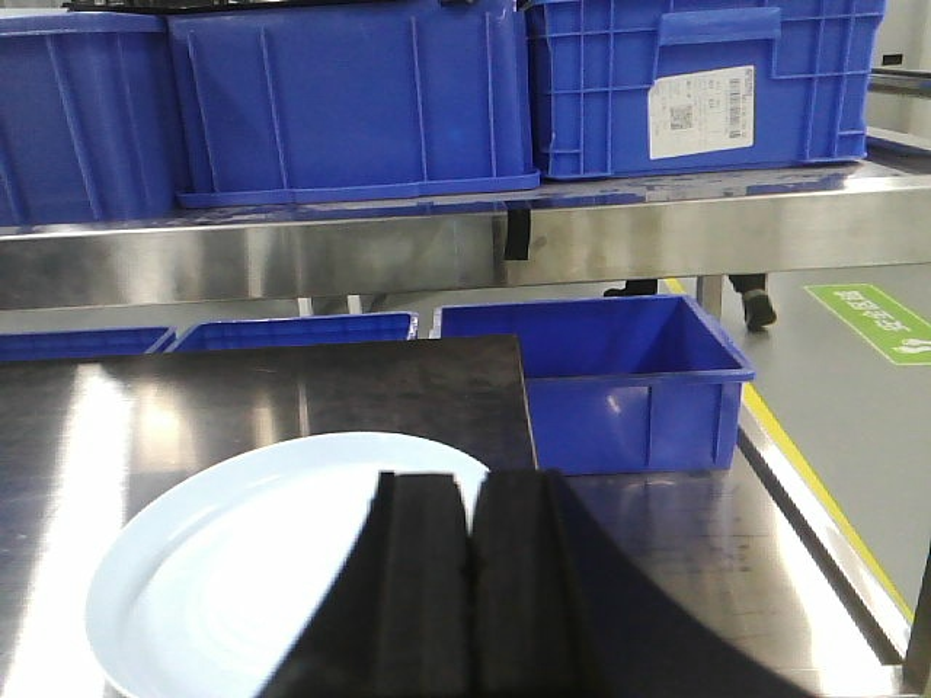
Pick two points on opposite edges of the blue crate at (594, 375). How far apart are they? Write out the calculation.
Actual span ≈ 29.9 cm
Opposite edges: (591, 300), (600, 473)
Span in pixels = √((600 - 591)² + (473 - 300)²) = 173 px
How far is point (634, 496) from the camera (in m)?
1.105
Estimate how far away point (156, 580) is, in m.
0.318
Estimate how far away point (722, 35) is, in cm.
65.3
